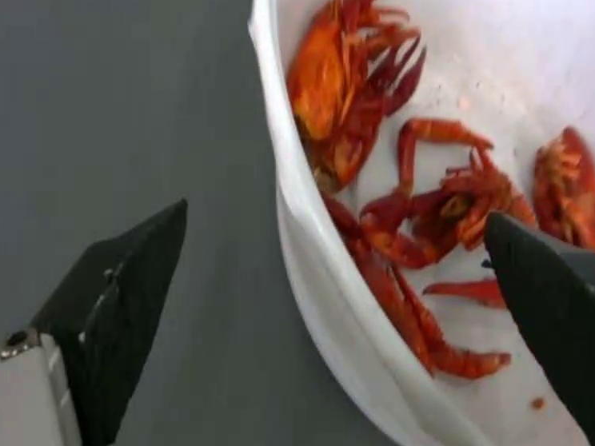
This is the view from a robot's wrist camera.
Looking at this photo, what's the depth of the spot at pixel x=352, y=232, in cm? ~18.9 cm.
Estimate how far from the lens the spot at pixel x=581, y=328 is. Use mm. ~86 mm.
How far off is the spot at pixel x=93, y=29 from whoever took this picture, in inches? ~8.7 in.
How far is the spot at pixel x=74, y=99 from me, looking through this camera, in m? ~0.202 m.
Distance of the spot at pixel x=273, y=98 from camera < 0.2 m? Yes.
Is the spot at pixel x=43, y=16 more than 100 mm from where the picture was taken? Yes.
